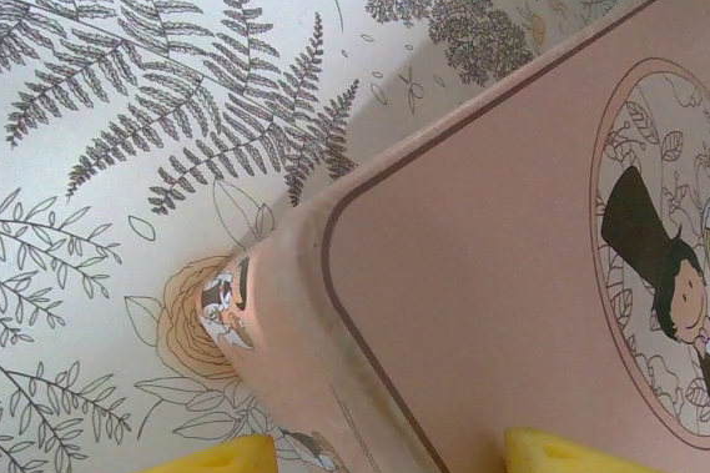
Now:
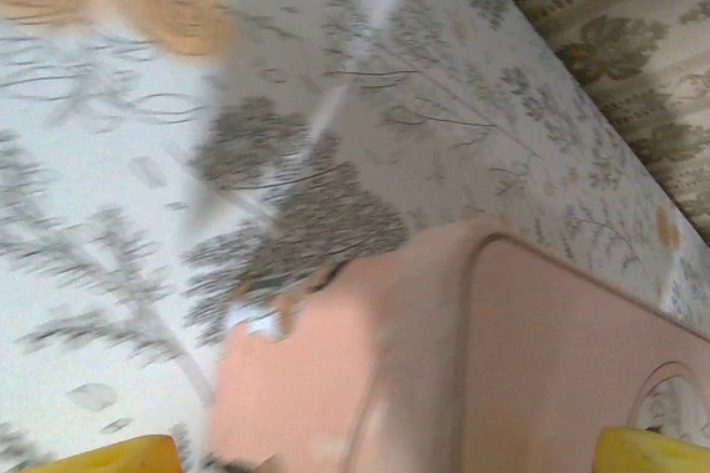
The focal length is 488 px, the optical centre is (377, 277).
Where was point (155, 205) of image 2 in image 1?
out of view
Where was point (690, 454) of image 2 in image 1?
on the gripper
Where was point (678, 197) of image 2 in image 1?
out of view
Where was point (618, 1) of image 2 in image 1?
out of view
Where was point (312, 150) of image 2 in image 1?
out of view
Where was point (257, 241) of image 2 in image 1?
out of view
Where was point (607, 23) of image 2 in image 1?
out of view
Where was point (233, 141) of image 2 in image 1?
out of view
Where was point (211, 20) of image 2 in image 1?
out of view
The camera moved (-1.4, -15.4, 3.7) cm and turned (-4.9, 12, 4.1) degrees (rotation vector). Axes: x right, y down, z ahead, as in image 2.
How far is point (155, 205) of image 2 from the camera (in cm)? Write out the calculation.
Match in image 1: out of view, so can't triangulate
Depth by eye: about 13.2 cm
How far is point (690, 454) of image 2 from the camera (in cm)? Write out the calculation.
Match in image 1: it moves with the camera, so can't triangulate
Depth by eye: about 7.8 cm
